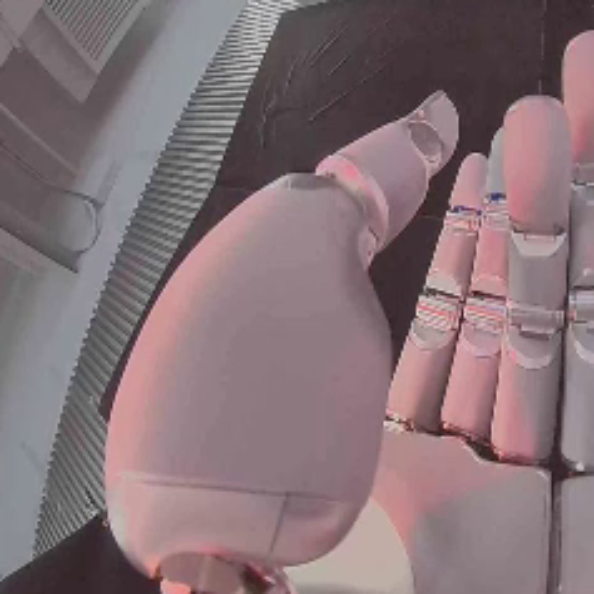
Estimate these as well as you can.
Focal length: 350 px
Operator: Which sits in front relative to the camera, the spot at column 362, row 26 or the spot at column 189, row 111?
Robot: the spot at column 362, row 26
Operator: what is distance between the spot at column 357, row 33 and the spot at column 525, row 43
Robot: 57.1 cm
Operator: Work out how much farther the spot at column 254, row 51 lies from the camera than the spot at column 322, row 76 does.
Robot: 28.0 cm
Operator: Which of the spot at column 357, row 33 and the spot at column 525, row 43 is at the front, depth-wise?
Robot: the spot at column 525, row 43
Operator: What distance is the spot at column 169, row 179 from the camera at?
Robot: 128.6 cm
